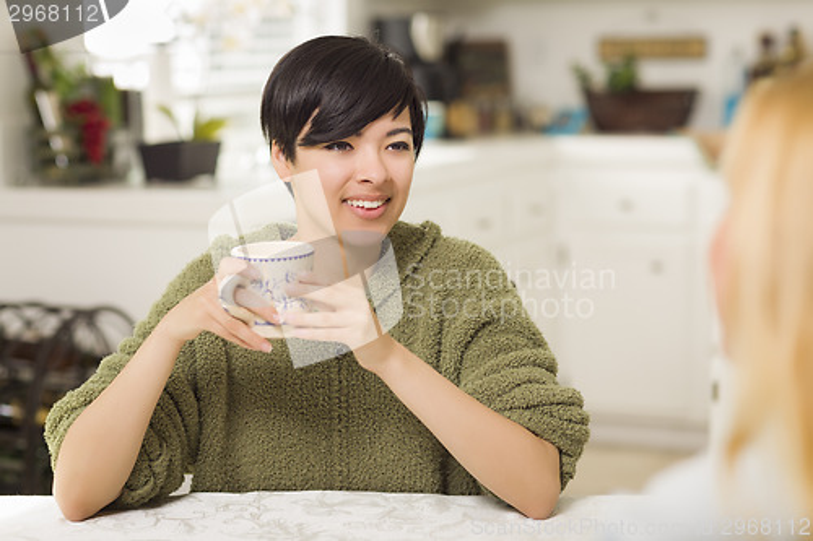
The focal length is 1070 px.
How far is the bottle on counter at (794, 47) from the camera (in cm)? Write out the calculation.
Endpoints: (797, 27), (784, 67)
Real span ≈ 14.9 cm
Apparent span = √((797 − 784)² + (67 − 27)²) = 42 px
Depth = focal length × real span ÷ apparent span = 1070 × 14.9 ÷ 42 = 379.6 cm
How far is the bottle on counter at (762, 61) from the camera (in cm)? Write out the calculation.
Endpoints: (767, 32), (748, 83)
Real span ≈ 19.6 cm
Apparent span = √((767 − 748)² + (83 − 32)²) = 54 px
Depth = focal length × real span ÷ apparent span = 1070 × 19.6 ÷ 54 = 388.4 cm
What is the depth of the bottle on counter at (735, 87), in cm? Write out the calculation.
Endpoints: (738, 48), (726, 128)
Real span ≈ 29.8 cm
Apparent span = √((738 − 726)² + (128 − 48)²) = 81 px
Depth = focal length × real span ÷ apparent span = 1070 × 29.8 ÷ 81 = 393.7 cm
